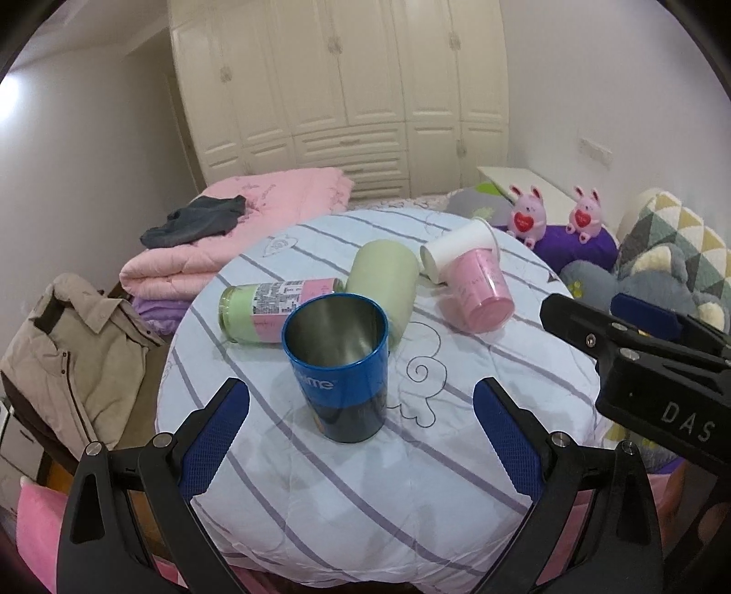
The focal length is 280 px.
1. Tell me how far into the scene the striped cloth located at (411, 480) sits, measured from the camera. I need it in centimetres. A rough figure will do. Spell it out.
Eighteen centimetres
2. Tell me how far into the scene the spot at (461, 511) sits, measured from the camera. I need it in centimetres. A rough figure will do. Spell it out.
Sixteen centimetres
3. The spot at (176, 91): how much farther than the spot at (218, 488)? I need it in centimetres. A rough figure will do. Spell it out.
Two hundred one centimetres
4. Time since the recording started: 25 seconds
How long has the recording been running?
It has been running for 25 seconds.
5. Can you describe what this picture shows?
A black gripper with two blue pads reaches towards cups and cans on a round table with a striped white cover, in a bedroom with white cupboards.
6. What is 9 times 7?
It is 63.
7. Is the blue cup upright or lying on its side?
It is upright.
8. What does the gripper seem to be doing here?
Getting ready to grasp a cup
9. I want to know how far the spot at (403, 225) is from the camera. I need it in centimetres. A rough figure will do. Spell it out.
Forty-eight centimetres
